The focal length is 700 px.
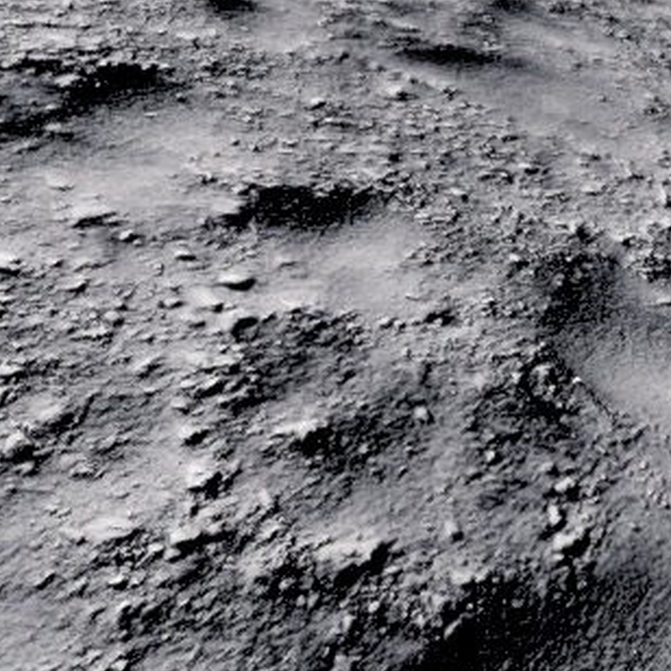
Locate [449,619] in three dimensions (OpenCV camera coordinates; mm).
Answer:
(277, 697, 1605)

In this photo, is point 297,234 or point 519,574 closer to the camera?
point 519,574

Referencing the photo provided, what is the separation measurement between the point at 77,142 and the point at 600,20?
17.7 feet

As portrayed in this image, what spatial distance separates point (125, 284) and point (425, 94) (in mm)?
2431

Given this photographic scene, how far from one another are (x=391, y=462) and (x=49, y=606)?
0.89m

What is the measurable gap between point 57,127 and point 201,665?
2225 millimetres

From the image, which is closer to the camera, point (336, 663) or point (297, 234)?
point (336, 663)

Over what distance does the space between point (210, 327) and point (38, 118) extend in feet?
4.20

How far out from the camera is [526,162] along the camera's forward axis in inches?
148

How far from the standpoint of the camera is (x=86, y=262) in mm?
2410

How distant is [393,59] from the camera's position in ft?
14.5

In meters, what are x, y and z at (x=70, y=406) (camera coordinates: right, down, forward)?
(-0.66, 0.20, 1.96)

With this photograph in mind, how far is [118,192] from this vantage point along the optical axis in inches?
108

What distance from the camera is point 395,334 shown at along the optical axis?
2411 millimetres

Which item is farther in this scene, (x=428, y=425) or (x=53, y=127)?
(x=53, y=127)

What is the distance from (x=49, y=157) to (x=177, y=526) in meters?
1.65

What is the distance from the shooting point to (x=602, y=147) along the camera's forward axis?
4.20 meters

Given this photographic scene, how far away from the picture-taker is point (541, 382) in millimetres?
2353

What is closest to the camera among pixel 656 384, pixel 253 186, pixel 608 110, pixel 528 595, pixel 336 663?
pixel 336 663

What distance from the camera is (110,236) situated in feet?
8.33

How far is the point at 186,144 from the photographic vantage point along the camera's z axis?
3.11 metres

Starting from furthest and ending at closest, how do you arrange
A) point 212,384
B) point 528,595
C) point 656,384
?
1. point 656,384
2. point 212,384
3. point 528,595

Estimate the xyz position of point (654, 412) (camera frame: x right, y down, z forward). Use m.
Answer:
(1.15, 0.28, 2.33)
